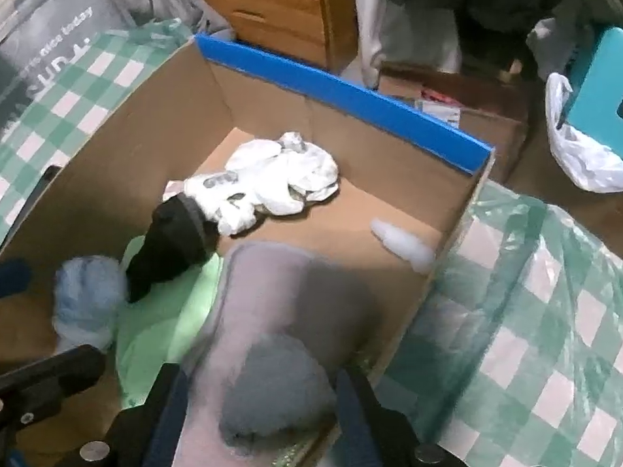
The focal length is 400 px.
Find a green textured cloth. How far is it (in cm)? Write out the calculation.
Pixel: (158, 328)
Edges: (117, 373), (219, 256)
Apparent size = √((219 - 117)² + (373 - 256)²) = 155 px
True size ≈ 11.9 cm
Distance = focal length × true size / apparent size = 400 × 11.9 / 155 = 30.7 cm
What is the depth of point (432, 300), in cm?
26.4
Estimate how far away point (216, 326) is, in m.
0.270
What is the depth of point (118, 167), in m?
0.276
